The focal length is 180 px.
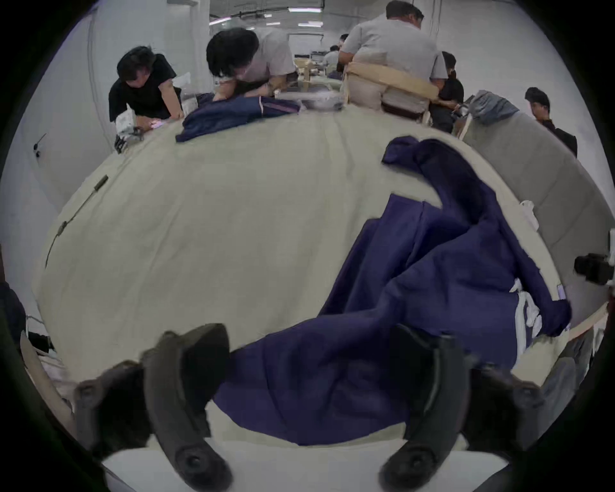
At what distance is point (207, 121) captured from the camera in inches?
15.17

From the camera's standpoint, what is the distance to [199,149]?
0.324 metres

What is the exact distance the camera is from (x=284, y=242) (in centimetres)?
18.6

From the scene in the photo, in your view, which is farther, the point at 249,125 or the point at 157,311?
the point at 249,125

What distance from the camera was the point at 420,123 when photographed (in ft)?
1.993

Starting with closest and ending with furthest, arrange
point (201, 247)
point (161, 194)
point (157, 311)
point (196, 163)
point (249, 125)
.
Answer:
point (157, 311) → point (201, 247) → point (161, 194) → point (196, 163) → point (249, 125)

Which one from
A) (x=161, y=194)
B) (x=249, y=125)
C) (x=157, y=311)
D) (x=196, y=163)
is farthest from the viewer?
(x=249, y=125)

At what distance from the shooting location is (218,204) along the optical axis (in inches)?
8.59

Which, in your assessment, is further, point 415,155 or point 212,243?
point 415,155

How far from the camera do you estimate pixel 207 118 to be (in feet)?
1.260

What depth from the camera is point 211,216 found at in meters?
0.205

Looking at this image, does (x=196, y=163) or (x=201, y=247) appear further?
(x=196, y=163)

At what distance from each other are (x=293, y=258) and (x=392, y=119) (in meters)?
0.709

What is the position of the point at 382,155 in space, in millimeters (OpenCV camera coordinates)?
(149, -183, 317)

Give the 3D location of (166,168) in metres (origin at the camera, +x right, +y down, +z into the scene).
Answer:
(-0.298, -0.164, 0.285)

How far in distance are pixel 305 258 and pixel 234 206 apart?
0.116 meters

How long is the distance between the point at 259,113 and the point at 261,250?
0.463 metres

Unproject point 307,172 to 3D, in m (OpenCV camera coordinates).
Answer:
(-0.001, -0.113, 0.262)

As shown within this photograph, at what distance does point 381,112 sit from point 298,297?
84.7 cm

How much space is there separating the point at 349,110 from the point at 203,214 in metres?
0.654

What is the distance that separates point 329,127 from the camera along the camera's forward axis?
39.2 cm

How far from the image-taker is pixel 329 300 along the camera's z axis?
0.496 ft

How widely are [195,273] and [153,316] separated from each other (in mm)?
67
